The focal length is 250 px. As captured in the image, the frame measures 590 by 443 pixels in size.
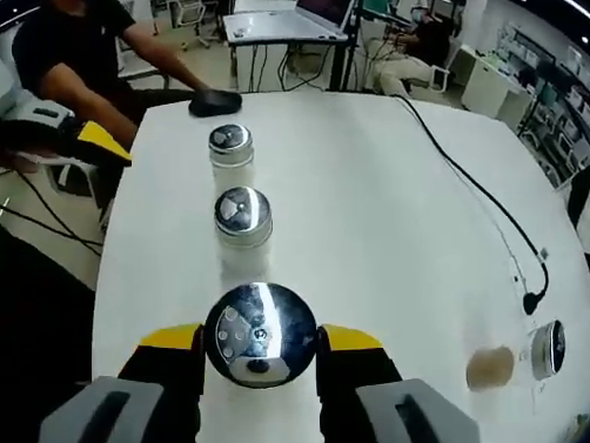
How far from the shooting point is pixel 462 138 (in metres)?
0.48

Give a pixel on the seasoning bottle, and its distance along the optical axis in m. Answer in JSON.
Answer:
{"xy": [262, 335], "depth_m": 0.108}

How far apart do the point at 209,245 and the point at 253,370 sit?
0.18 meters

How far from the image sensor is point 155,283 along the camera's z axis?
0.22 metres

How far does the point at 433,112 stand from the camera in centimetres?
52.5

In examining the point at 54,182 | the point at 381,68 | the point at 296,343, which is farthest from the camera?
the point at 381,68

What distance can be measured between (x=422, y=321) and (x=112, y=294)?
343mm

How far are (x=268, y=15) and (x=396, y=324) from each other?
0.79 meters

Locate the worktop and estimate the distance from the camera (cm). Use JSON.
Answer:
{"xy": [382, 228], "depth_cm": 29.9}

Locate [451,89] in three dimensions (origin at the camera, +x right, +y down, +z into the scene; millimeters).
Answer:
(2348, -1831, 2665)

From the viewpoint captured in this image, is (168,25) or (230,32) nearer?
(230,32)

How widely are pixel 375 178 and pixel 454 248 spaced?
15.6 centimetres

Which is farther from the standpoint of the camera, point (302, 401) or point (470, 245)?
point (470, 245)

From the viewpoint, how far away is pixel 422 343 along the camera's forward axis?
0.721 ft

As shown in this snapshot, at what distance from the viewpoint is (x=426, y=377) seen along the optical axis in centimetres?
19.8

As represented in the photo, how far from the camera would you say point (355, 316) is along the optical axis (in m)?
0.23

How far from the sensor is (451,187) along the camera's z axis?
1.201 feet

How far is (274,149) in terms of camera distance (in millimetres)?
357

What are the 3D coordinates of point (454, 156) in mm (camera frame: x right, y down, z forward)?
(334, -127, 421)
